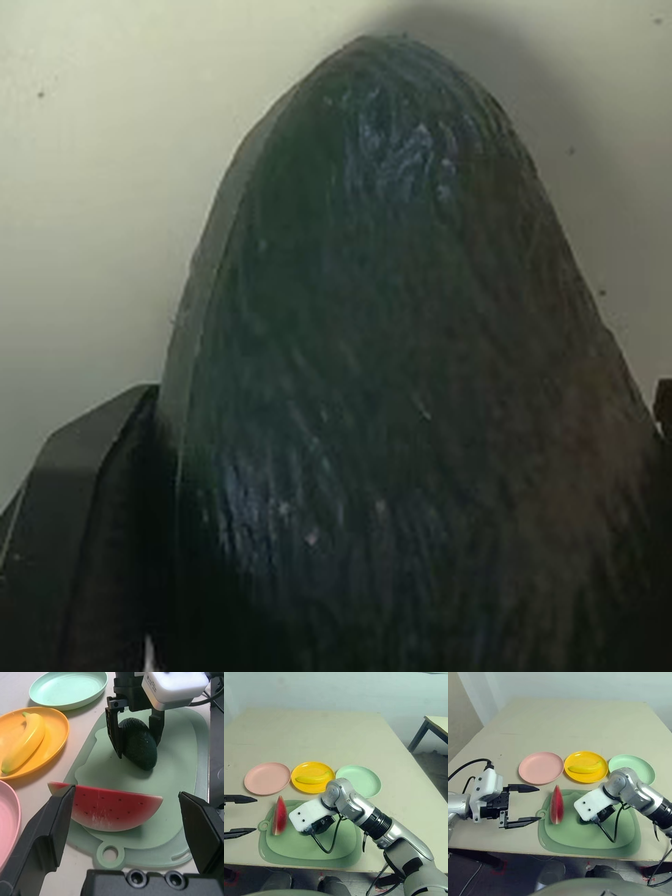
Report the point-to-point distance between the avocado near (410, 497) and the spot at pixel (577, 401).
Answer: 1.8 centimeters
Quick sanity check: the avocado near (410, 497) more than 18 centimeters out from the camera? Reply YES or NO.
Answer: NO
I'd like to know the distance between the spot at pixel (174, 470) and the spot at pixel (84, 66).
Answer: 5.2 centimeters
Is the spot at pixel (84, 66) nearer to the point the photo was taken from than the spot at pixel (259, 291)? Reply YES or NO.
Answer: NO
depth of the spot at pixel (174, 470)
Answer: 10.0 centimeters
